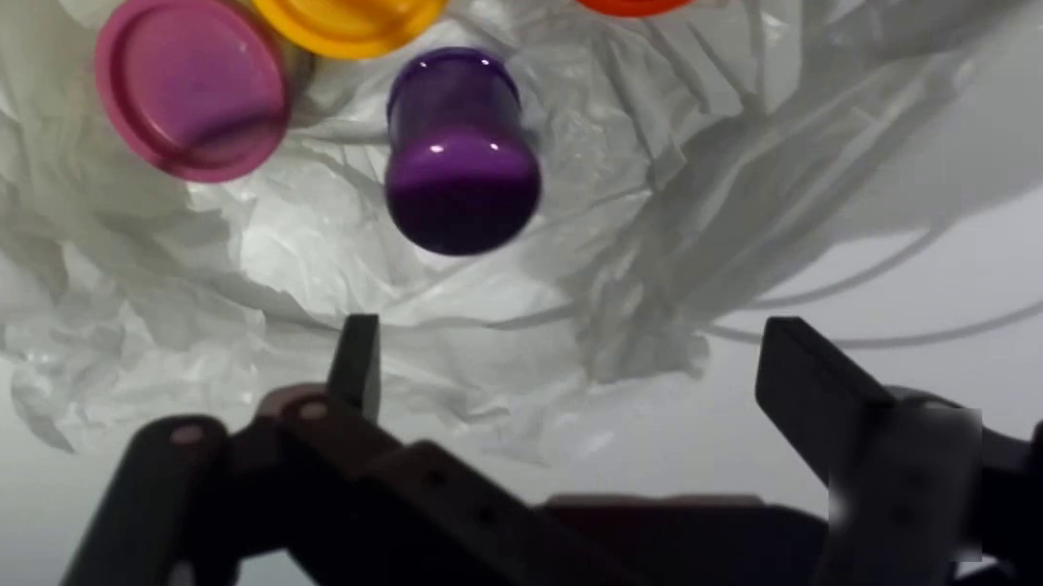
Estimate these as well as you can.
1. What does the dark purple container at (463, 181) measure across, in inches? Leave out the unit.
1.5
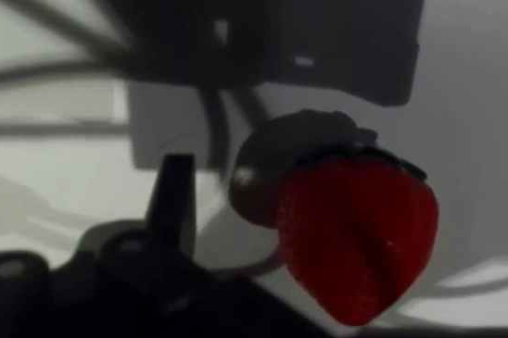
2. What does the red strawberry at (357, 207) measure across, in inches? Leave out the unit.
1.8
